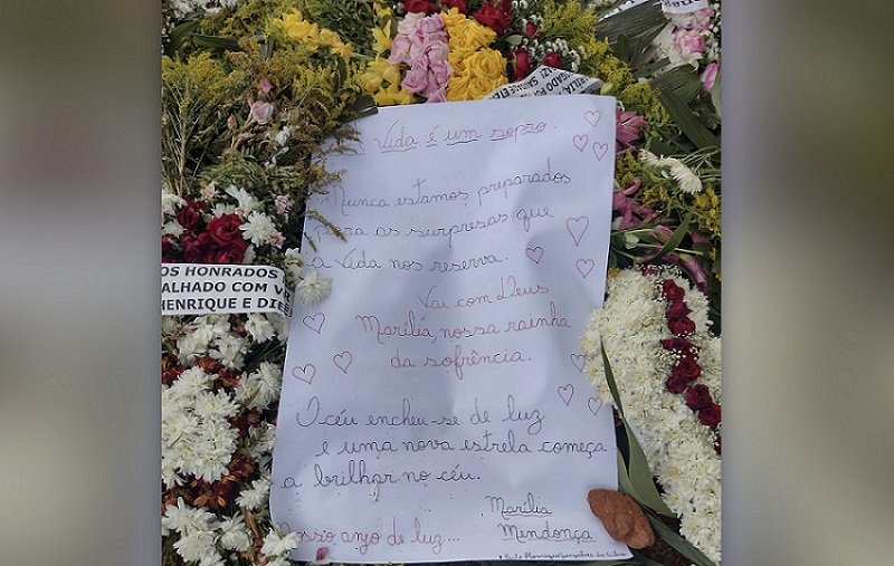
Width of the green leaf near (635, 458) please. 1.5 inches or so.
